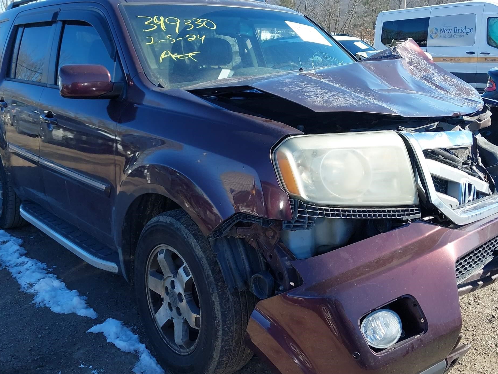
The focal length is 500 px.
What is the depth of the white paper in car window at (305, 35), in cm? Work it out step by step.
Edge pixels: (284, 21), (331, 45)
True size ≈ 39.4 cm
Size in pixels = √((331 − 284)² + (45 − 21)²) = 53 px
Distance from the camera = focal length × true size / size in pixels = 500 × 39.4 / 53 = 371.7 cm
